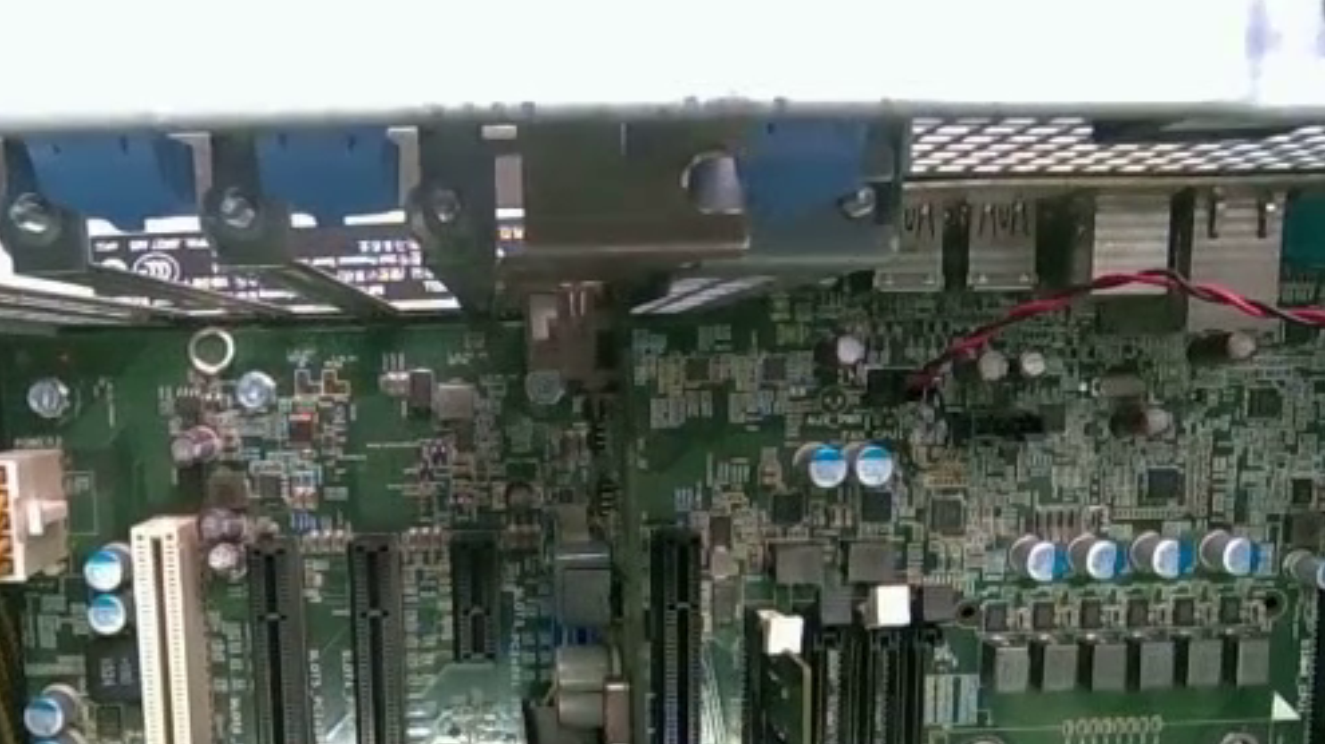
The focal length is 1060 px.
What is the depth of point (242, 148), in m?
0.099
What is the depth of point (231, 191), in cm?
10.1
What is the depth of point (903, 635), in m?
0.218
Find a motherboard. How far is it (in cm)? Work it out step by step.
Location: (908, 622)
Endpoints: (68, 716), (1319, 610)
Span in pixels = √((1319 − 68)² + (716 − 610)²) = 1255 px
Physical span ≈ 26.6 cm
Depth = focal length × physical span ÷ span in pixels = 1060 × 26.6 ÷ 1255 = 22.5 cm
